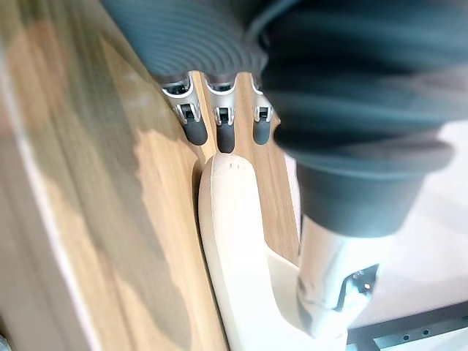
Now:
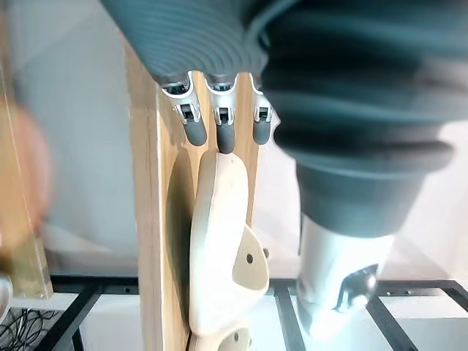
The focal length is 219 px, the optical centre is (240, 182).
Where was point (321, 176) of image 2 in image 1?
on the gripper
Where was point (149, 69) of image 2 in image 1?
on the gripper
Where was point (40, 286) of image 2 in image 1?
out of view
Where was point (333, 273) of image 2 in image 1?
on the gripper
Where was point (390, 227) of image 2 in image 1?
on the gripper
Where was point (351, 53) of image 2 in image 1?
on the gripper
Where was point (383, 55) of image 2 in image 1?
on the gripper
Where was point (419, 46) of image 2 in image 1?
on the gripper
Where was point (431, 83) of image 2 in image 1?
on the gripper
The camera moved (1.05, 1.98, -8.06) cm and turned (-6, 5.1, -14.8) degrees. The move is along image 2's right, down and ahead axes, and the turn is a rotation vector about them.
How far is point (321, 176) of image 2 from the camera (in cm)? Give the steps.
In image 1: it moves with the camera, so can't triangulate
Estimated depth ≈ 6.0 cm
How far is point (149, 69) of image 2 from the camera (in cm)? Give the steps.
In image 1: it moves with the camera, so can't triangulate
Estimated depth ≈ 8.1 cm
